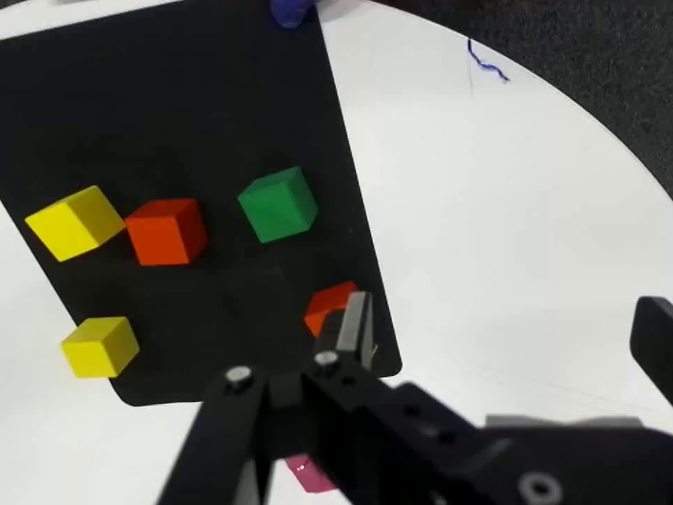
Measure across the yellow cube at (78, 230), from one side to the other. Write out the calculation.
True size ≈ 5.1 cm
Edge pixels: (62, 198), (89, 251)
Size in the image = √((89 - 62)² + (251 - 198)²) = 59 px
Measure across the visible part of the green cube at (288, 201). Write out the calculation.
True size ≈ 6.3 cm
Edge pixels: (248, 219), (311, 192)
Size in the image = √((311 - 248)² + (219 - 192)²) = 69 px
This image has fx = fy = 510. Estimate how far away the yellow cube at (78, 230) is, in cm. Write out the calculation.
Depth = focal length × true size / size in the image = 510 × 5.1 / 59 = 44.1 cm
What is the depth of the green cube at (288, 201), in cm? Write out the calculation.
Depth = focal length × true size / size in the image = 510 × 6.3 / 69 = 46.6 cm
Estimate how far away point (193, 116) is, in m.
0.467
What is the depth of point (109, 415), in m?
0.647
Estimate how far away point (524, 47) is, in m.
1.213
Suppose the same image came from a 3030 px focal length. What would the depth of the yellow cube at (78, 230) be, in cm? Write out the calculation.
Depth = focal length × true size / size in the image = 3030 × 5.1 / 59 = 261.9 cm
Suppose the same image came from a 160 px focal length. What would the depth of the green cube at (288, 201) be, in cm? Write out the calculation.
Depth = focal length × true size / size in the image = 160 × 6.3 / 69 = 14.6 cm
